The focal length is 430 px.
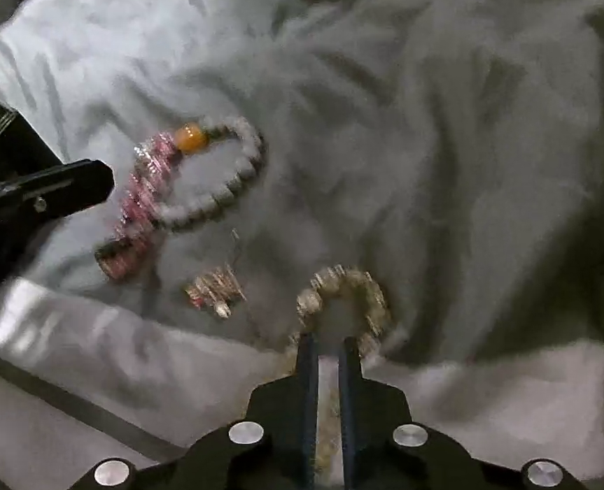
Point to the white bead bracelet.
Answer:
[233, 177]

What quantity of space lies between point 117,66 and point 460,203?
232mm

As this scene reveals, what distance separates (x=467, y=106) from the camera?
158 millimetres

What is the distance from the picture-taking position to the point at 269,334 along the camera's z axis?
6.10 inches

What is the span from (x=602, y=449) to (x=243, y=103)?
0.208 metres

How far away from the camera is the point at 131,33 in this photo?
304 millimetres

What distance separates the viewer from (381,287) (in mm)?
149

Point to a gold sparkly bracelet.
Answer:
(362, 293)

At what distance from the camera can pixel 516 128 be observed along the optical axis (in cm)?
14.0

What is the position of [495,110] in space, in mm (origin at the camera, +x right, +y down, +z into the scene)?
(74, -53, 149)

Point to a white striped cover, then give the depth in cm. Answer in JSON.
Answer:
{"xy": [554, 407], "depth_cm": 10.1}

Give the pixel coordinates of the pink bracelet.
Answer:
[142, 205]

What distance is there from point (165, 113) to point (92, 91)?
0.069 m

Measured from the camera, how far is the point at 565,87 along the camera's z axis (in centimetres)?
13.2

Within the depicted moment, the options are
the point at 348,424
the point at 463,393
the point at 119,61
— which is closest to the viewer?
the point at 348,424

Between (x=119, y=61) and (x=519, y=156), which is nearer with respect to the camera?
(x=519, y=156)

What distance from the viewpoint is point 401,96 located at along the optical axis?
17.8 centimetres

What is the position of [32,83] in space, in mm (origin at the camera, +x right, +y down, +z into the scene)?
(-218, -128, 281)

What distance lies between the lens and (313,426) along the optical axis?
0.083m

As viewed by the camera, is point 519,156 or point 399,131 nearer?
point 519,156

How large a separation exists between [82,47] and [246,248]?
27.1cm
